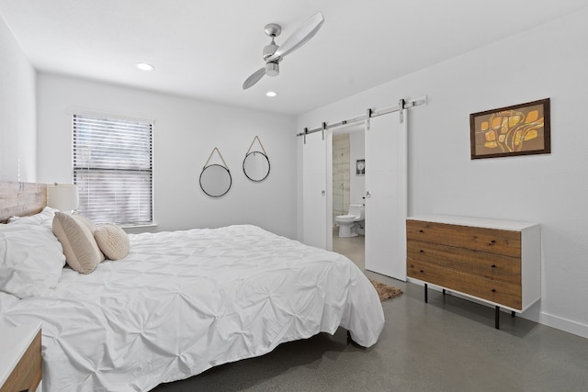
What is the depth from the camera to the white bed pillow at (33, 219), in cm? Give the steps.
Opposite edges: (6, 224), (58, 210)
Actual span parallel to the image plane: about 37.1 cm
Apparent span = sqrt((58 - 6)^2 + (224 - 210)^2) = 54 px
Focal length: about 290 px
Distance from the camera = focal length * actual span / apparent span = 290 * 37.1 / 54 = 199.2 cm
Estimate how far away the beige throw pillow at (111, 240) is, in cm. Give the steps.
Opposite edges: (95, 240), (129, 240)
Actual span parallel to the image plane: about 25.3 cm
Apparent span = 129 - 95 = 34 px
Distance from the camera = focal length * actual span / apparent span = 290 * 25.3 / 34 = 215.8 cm
